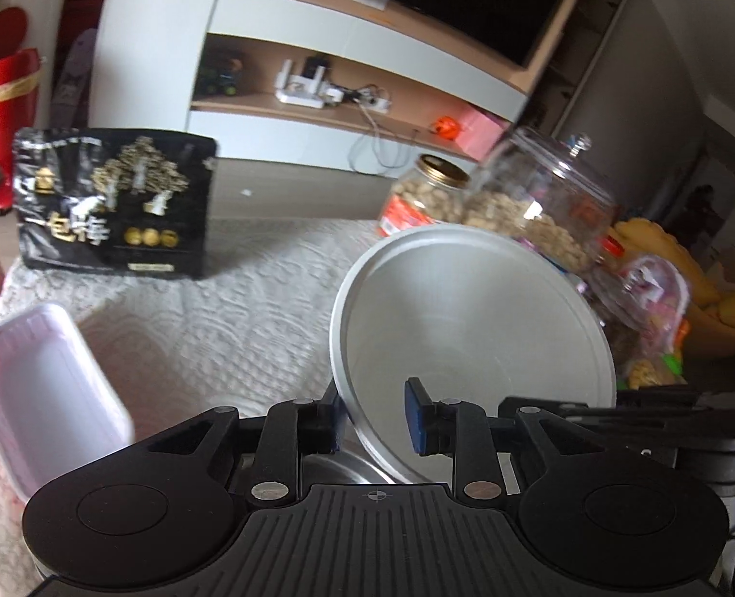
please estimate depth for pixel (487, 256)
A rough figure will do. Roughly 19 cm from the viewpoint.
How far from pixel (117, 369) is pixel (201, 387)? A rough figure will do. Straight line: 8 cm.
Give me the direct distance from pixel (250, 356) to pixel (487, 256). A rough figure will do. It's about 24 cm.
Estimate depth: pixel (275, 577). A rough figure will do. It's roughly 4 cm from the lens.
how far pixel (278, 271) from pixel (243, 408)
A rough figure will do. Looks like 19 cm.
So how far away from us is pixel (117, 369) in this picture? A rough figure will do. 26 cm.
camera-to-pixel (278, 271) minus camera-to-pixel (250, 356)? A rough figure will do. I'd say 10 cm.
